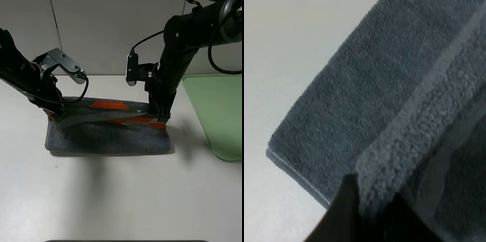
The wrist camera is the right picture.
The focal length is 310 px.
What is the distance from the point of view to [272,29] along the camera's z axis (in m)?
0.247

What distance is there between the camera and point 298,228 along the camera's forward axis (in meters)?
0.237

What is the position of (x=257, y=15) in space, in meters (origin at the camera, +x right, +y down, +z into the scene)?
(-0.088, -0.086, 0.249)

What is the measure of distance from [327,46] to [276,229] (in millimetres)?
149

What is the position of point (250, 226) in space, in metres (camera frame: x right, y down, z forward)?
(-0.091, 0.084, 0.242)

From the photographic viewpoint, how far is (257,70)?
0.814 feet

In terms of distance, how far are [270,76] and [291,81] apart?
0.019 m

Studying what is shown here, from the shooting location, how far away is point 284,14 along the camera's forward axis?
246 mm

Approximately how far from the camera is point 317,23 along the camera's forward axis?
244 mm

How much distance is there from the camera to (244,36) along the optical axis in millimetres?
250

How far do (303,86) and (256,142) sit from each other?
0.194ft

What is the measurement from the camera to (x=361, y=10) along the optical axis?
24.0 centimetres

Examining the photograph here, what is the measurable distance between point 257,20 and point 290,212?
6.15 inches

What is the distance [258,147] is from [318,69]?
0.262ft

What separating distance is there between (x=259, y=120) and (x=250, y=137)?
0.015 meters

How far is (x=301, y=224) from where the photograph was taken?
0.237 m

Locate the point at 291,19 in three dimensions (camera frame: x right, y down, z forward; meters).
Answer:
(-0.059, -0.082, 0.246)

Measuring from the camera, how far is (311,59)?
0.243 metres
